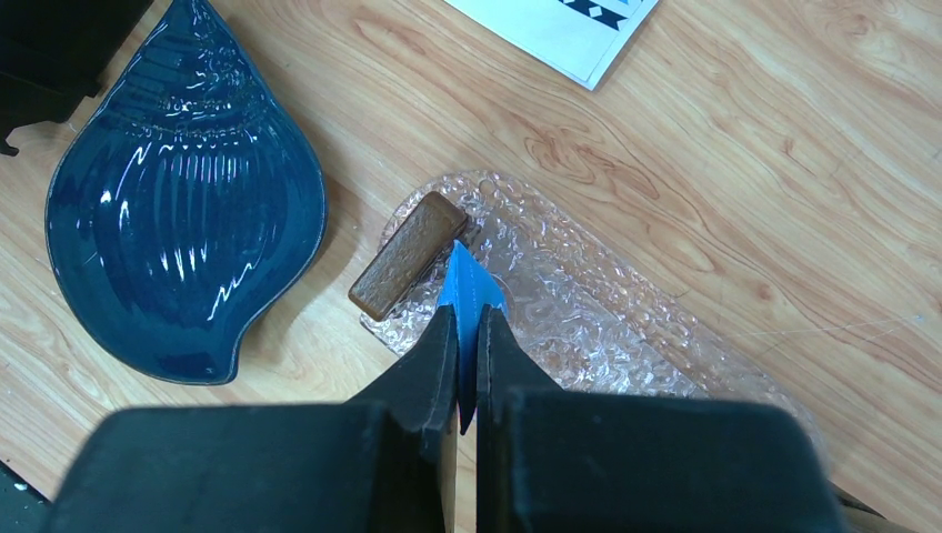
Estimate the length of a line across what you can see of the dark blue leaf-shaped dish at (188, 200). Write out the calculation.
Physical size ≈ 17.0 cm
Opposite edges: (98, 342), (268, 88)
Size in pixels = sqrt((268 - 98)^2 + (342 - 88)^2) = 306 px
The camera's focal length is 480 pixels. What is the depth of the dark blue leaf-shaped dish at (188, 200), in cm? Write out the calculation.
Distance from the camera = focal length * physical size / size in pixels = 480 * 17.0 / 306 = 26.7 cm
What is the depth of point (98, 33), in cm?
27.7
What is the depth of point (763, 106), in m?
0.267
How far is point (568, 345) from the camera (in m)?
0.273
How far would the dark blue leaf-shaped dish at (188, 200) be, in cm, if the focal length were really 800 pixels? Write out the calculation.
Distance from the camera = focal length * physical size / size in pixels = 800 * 17.0 / 306 = 44.4 cm
